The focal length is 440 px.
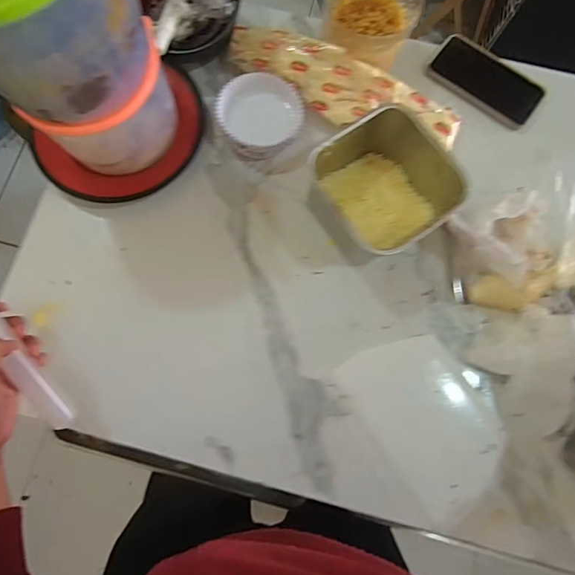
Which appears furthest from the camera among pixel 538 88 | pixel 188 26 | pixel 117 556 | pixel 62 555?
pixel 62 555

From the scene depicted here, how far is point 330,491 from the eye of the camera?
49.0cm

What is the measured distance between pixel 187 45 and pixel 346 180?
268 millimetres

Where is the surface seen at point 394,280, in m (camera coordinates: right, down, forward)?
(0.126, -0.013, 0.541)

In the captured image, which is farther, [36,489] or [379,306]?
[36,489]

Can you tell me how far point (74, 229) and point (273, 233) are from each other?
242 millimetres

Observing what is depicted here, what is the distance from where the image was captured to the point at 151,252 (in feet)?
1.76

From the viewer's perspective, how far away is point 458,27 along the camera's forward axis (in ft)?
4.70

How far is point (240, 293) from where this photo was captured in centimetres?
53.3

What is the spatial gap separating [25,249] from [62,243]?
0.04 metres

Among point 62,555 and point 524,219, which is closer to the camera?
point 524,219

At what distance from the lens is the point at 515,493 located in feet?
1.69

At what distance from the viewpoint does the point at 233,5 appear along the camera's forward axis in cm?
49.1

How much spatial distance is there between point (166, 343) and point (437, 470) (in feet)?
1.08

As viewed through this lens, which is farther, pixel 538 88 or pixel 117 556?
pixel 117 556

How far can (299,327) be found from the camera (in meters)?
0.52

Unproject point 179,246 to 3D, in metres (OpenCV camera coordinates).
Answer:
(-0.137, -0.055, 0.542)

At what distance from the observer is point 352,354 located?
20.61 inches

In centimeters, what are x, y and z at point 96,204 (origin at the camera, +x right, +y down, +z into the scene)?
(-24.0, -10.6, 53.0)

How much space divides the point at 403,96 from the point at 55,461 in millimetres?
1313

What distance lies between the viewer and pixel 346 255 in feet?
1.76

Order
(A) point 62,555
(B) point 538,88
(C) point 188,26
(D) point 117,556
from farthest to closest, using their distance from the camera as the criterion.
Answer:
(A) point 62,555 → (D) point 117,556 → (B) point 538,88 → (C) point 188,26

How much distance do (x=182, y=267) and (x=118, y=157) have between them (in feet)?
0.50
